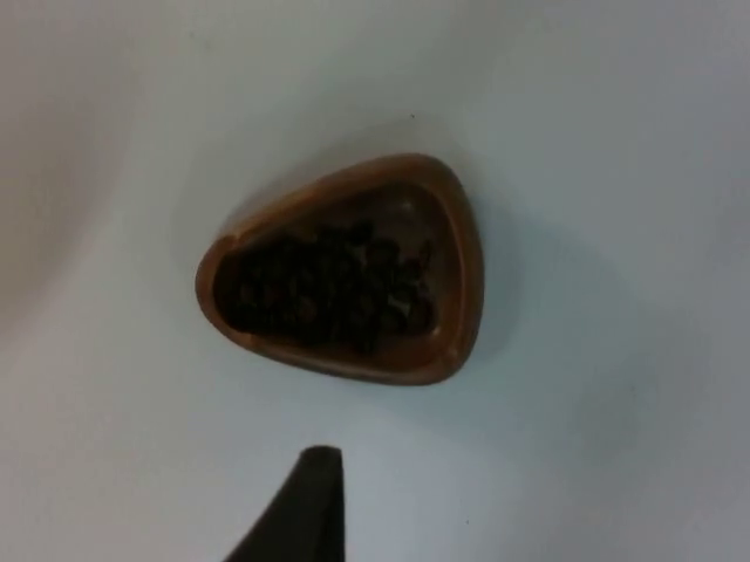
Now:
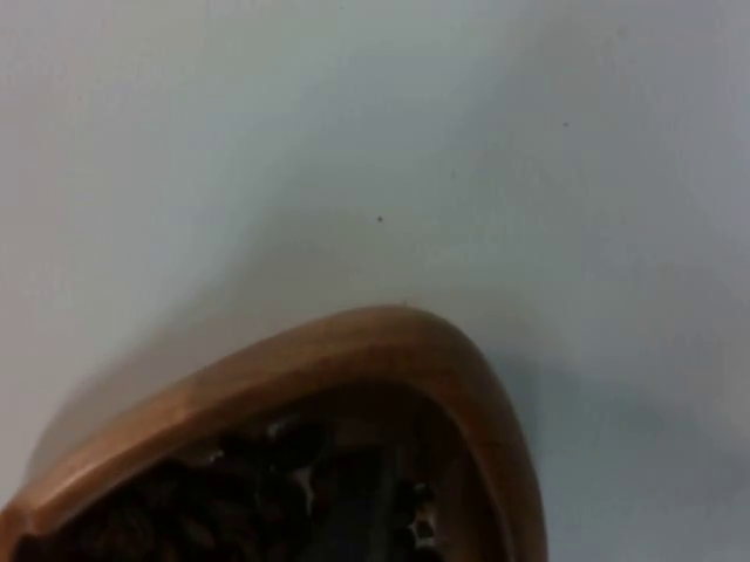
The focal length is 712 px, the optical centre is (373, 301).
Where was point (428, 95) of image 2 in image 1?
[448, 52]
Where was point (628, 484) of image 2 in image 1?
[539, 272]
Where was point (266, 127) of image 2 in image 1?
[363, 62]
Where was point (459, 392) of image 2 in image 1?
[451, 196]
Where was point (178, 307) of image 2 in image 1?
[308, 155]
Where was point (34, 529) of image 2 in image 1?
[236, 246]
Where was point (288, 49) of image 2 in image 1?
[378, 22]
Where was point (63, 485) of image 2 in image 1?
[258, 223]
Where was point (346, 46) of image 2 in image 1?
[408, 23]
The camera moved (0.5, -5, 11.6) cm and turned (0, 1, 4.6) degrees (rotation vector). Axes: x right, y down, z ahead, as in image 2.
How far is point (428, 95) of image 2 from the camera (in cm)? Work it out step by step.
Match in image 1: (448, 52)
Lens distortion: small
With the camera's turn undone = (448, 52) rotated by (0, -1, -4.6) degrees = (415, 48)
Disparity in y = 48 - 95 = -47 px
Pixels from centre = 48 - 301 = -253 px
Depth = (focal length · move down - pixels from centre · move ahead) / disparity = (712 · (-5) - (-253) · 11.6) / (-47) = (-3560 - (-2934.8)) / (-47) = -625.2 / (-47) = 13.3 cm
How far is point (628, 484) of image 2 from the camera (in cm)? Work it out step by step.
Match in image 1: (539, 272)
Lens distortion: small
With the camera's turn undone = (539, 272) rotated by (0, -1, -4.6) degrees = (523, 259)
Disparity in y = 259 - 484 = -225 px
Pixels from centre = 259 - 301 = -42 px
Depth = (focal length · move down - pixels from centre · move ahead) / disparity = (712 · (-5) - (-42) · 11.6) / (-225) = (-3560 - (-487.2)) / (-225) = -3072.8 / (-225) = 13.7 cm
